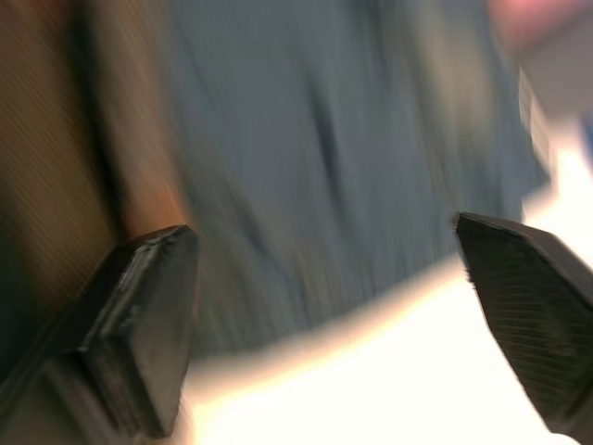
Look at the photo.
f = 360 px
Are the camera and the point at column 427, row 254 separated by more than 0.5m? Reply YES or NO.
NO

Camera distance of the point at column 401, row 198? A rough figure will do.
about 24cm

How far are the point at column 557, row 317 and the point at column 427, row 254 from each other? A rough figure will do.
about 18cm

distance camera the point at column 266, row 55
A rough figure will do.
about 21cm

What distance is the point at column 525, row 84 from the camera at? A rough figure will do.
about 41cm

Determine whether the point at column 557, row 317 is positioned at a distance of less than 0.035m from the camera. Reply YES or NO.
NO

